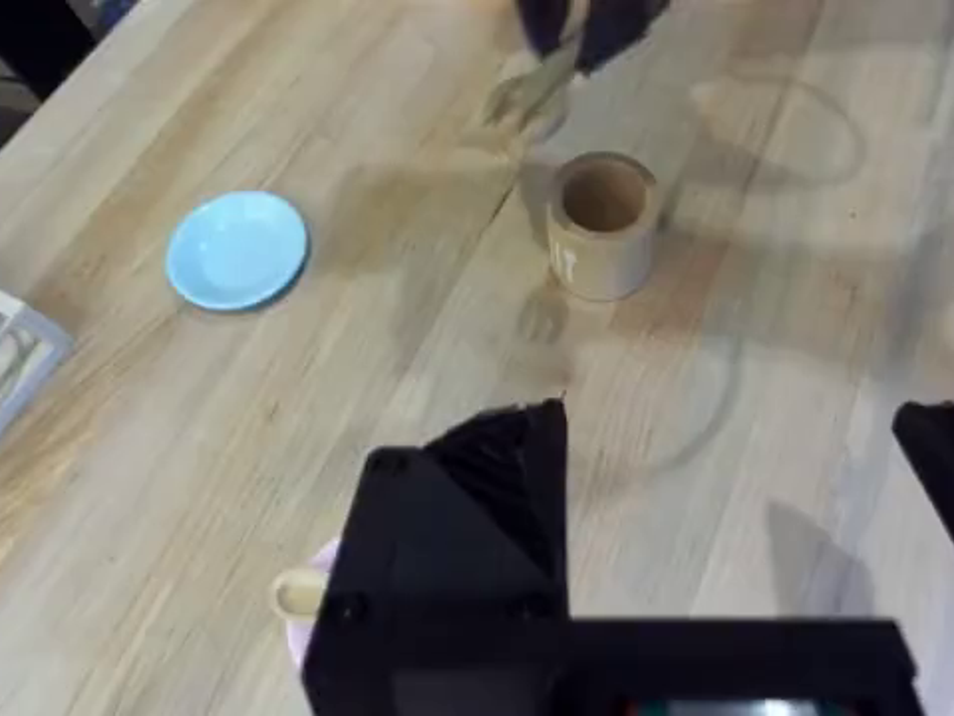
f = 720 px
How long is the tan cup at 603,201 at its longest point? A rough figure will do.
approximately 8 centimeters
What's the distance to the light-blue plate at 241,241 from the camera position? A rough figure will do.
approximately 42 centimeters
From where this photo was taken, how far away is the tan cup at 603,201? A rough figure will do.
approximately 39 centimeters
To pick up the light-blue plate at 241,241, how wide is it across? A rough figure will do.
approximately 8 centimeters
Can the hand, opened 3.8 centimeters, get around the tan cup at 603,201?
nope
